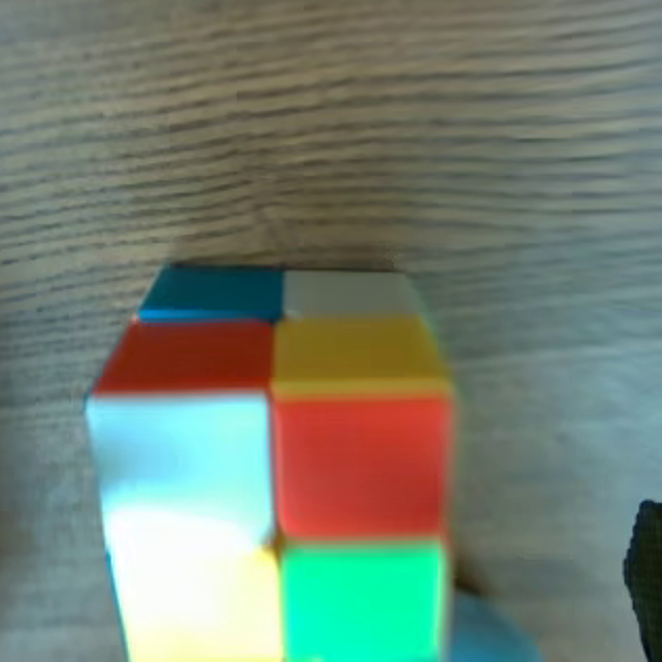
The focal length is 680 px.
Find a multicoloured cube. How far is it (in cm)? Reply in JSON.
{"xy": [269, 409], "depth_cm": 8.9}
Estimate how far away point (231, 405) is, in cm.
8.9
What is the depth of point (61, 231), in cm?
13.1
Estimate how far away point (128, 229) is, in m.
0.132
